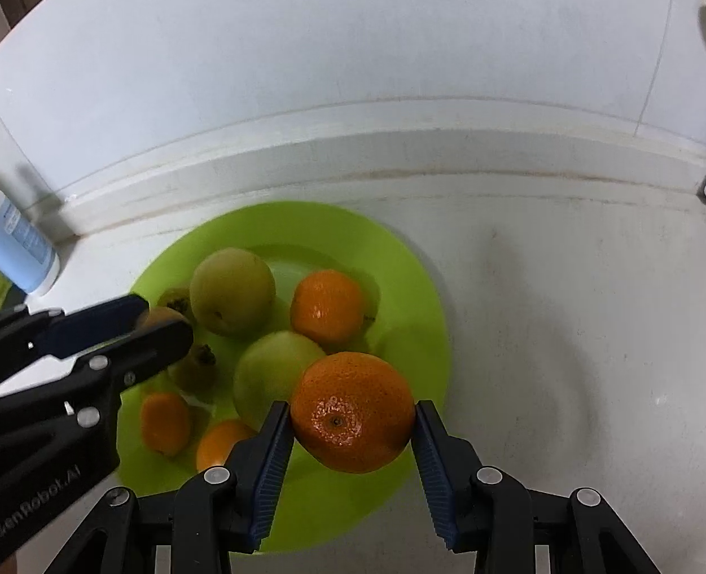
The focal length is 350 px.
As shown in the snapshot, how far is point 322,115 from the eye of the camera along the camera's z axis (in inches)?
9.45

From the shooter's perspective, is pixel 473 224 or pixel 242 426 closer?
pixel 242 426

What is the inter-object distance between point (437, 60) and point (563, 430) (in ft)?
0.809

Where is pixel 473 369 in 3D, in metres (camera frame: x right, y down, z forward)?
(0.066, 0.044, 0.178)

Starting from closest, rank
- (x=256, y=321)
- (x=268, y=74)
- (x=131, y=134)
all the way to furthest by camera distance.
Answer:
(x=256, y=321) → (x=268, y=74) → (x=131, y=134)

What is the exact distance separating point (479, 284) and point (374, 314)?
71 millimetres

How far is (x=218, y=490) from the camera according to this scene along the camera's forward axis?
67 mm

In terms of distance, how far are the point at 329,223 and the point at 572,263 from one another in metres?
0.170

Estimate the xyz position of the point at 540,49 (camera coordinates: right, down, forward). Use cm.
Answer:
(13.3, -17.5, 18.1)

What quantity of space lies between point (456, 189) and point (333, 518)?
237 mm

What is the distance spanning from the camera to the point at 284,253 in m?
0.227

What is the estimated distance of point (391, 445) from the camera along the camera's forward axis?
0.099 metres

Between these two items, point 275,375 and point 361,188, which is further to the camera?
point 361,188

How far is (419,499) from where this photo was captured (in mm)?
144

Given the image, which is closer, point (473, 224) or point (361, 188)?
point (473, 224)

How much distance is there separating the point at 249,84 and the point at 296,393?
22.0 centimetres

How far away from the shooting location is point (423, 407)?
10.6 centimetres

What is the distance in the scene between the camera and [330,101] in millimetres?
233

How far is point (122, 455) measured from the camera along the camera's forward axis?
15.3 centimetres

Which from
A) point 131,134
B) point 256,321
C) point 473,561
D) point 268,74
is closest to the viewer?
point 473,561

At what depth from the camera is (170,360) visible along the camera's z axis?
12.4cm

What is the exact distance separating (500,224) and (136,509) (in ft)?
0.835

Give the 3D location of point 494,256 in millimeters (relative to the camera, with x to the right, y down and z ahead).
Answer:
(94, -21, 218)
